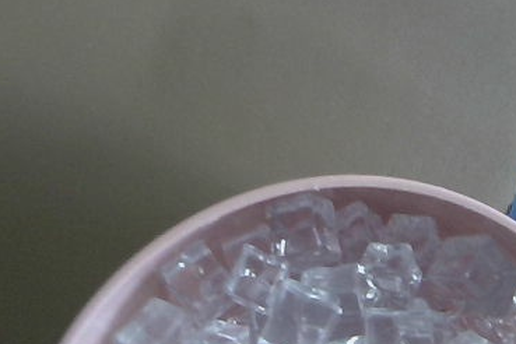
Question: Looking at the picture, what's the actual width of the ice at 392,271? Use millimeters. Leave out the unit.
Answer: 22

